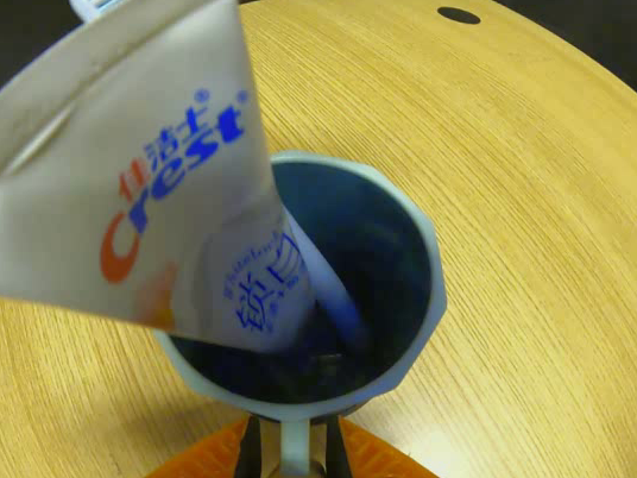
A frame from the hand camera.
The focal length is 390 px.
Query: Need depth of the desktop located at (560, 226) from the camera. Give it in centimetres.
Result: 24.8 cm
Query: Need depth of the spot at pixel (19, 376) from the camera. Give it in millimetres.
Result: 194 mm
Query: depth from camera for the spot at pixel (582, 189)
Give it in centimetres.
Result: 26.6 cm
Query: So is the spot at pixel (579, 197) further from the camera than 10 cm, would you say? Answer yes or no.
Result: yes
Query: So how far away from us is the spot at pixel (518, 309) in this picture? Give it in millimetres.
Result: 219 mm
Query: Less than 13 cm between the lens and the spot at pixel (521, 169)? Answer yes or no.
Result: no
